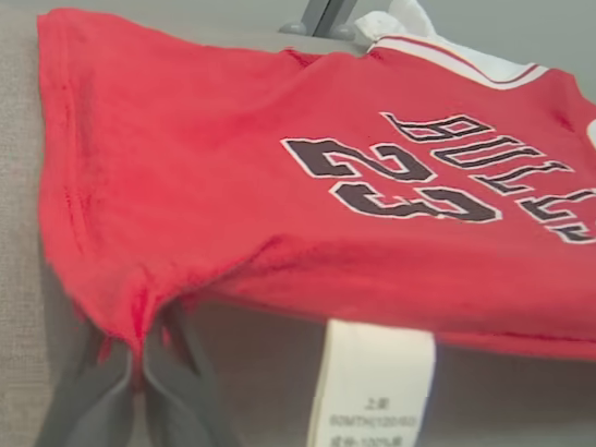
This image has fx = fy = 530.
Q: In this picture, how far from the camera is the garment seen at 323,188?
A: 10.7 in
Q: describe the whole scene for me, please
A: a red bulls jersey with the number 23 is lying on a greyish surface, turned sideways in the view. a dark gripper at the bottom left is holding a bit of the fabric, and a white label with printed text sticks out below the jersey. something white and a dark metal-looking part are partly visible at the top.
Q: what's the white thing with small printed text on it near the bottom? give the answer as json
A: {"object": "clothing label"}
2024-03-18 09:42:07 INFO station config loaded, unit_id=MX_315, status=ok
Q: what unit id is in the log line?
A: the unit id is MX_315.
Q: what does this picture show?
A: a gripper pinching the fabric of a red sleeveless basketball jersey laid out on a grey surface.
